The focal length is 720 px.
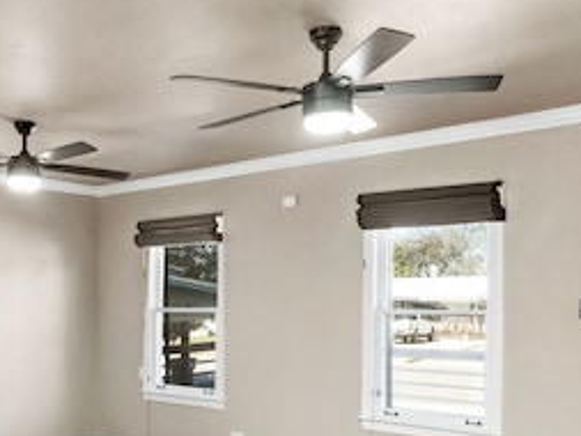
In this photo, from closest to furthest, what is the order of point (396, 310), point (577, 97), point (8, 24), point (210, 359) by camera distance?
point (8, 24)
point (577, 97)
point (396, 310)
point (210, 359)

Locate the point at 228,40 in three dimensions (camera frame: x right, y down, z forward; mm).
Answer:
(-288, -775, 3313)

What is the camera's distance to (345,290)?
17.8 ft

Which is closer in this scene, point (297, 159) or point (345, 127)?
point (345, 127)

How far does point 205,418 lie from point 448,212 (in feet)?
9.29

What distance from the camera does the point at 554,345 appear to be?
4488 millimetres

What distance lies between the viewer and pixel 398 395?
17.0 feet

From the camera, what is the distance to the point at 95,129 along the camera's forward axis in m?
4.90

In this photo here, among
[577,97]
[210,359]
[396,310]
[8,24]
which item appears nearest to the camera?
[8,24]

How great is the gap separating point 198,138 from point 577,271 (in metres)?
2.64

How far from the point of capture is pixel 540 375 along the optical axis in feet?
14.8

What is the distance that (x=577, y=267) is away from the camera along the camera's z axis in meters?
4.47

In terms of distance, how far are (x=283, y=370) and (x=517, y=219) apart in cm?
215

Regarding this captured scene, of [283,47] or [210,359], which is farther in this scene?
[210,359]

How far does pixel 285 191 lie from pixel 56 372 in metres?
2.91

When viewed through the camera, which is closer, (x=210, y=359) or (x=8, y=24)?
(x=8, y=24)

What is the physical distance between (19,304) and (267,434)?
2619mm

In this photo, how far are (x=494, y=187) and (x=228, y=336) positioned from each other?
256 cm

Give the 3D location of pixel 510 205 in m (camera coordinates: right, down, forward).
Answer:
(1.38, -0.06, 4.76)

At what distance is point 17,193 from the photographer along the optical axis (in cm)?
651

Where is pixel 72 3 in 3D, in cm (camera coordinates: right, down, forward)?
(-87, -83, 290)

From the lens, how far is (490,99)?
4350 millimetres

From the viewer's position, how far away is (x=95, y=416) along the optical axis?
23.0 feet
